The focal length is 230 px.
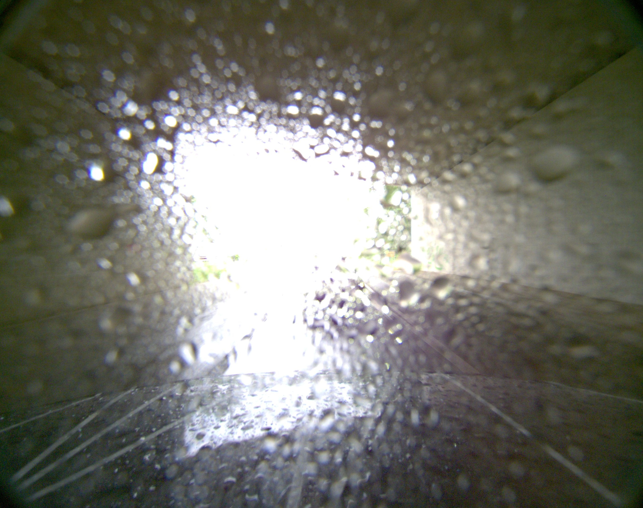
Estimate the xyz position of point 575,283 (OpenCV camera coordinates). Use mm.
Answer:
(7688, 808, 6865)

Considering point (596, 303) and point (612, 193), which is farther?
point (596, 303)

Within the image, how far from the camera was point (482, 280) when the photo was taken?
1105 cm

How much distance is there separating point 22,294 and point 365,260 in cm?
3774

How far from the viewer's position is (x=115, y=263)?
6.93 m

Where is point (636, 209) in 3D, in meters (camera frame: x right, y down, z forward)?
(7.57, -1.13, 5.45)

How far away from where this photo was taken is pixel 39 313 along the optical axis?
508 centimetres

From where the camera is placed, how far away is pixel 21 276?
4.80m

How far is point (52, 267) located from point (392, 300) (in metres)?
9.36

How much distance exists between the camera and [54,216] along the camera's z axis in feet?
17.7

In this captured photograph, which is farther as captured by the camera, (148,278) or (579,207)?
(148,278)

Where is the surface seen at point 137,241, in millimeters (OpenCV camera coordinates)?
(-6335, -525, 7717)

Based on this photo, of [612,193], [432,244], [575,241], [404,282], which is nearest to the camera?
[612,193]

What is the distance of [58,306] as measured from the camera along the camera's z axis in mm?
5462

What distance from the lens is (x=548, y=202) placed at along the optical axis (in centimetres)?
764

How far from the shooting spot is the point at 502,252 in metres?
9.72

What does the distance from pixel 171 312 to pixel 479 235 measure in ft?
43.2

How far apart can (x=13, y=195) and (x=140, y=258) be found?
3432 millimetres

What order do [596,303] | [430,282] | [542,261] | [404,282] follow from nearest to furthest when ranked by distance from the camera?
[596,303], [542,261], [430,282], [404,282]

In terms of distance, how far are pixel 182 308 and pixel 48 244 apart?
10.6 ft

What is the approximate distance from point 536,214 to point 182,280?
47.0 ft

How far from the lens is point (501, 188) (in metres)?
9.68

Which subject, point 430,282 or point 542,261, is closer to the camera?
point 542,261
